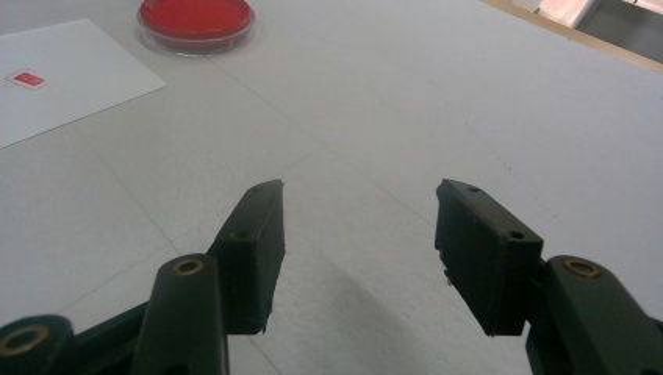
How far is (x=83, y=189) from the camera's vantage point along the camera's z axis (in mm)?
150

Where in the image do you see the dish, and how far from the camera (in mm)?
(196, 22), 234 mm

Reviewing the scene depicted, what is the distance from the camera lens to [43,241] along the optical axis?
0.434 ft

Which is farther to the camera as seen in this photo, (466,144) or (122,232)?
(466,144)

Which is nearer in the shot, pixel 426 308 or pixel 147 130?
pixel 426 308

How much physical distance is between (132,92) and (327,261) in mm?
153

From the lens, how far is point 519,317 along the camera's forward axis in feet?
0.236

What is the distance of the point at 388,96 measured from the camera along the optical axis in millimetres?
226

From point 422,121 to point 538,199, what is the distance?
0.259 ft

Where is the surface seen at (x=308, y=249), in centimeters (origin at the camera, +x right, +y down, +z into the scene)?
(-0.9, 2.7, 14.5)

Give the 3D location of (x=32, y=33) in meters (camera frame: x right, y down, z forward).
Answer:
(-0.196, -0.101, 0.222)

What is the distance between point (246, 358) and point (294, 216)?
62 mm

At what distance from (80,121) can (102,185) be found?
1.96 inches

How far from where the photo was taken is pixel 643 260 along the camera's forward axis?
164 millimetres

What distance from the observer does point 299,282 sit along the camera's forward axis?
5.33 inches

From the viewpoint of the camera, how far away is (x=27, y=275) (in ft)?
0.405

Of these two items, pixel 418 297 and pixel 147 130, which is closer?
pixel 418 297

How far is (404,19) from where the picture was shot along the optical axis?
1.006ft
